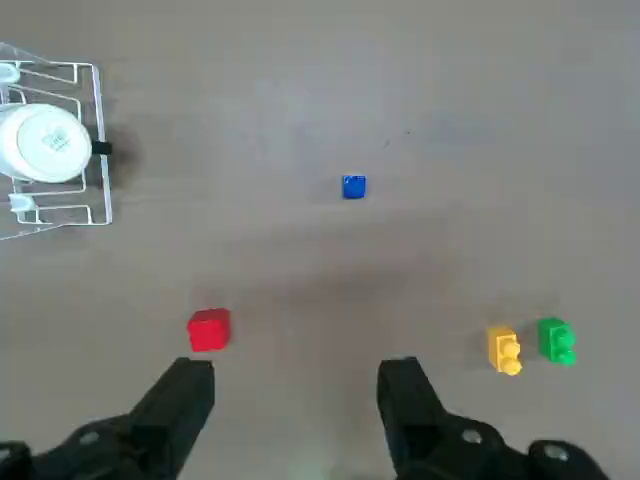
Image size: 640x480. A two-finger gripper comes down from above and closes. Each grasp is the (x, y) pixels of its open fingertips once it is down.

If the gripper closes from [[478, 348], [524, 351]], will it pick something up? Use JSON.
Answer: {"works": true}

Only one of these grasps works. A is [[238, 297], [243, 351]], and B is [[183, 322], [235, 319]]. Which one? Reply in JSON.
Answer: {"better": "B", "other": "misses"}

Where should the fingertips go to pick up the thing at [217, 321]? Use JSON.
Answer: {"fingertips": [[207, 300], [217, 354]]}

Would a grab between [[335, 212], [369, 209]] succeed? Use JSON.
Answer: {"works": false, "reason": "misses"}

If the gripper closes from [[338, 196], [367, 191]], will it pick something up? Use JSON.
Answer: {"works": true}

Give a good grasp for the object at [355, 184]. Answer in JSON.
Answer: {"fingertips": [[335, 187], [369, 187]]}

